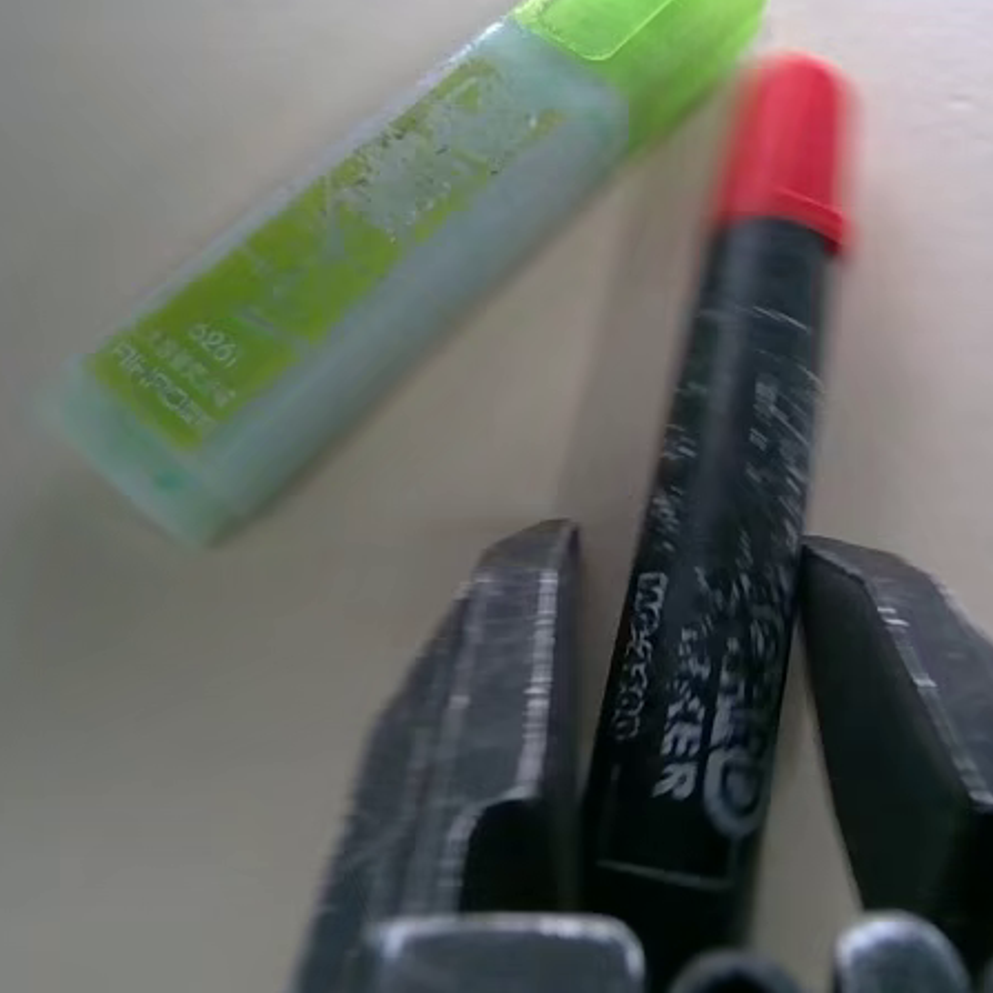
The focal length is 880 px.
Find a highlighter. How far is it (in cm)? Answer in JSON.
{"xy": [252, 358], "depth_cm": 9.6}
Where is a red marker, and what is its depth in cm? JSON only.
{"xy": [680, 776], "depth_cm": 8.0}
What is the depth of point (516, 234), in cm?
11.2
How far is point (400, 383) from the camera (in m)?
0.109
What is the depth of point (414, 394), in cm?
11.0
